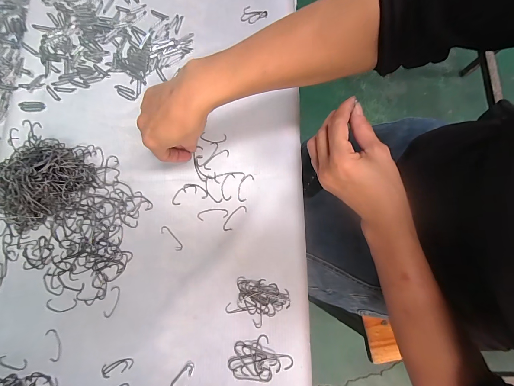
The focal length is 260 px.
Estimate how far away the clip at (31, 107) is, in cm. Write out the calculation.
Edge pixels: (18, 106), (45, 106)
Real size ≈ 3.9 cm
Apparent size = 45 - 18 = 27 px
Depth = focal length · real size / apparent size = 260 · 3.9 / 27 = 37.6 cm
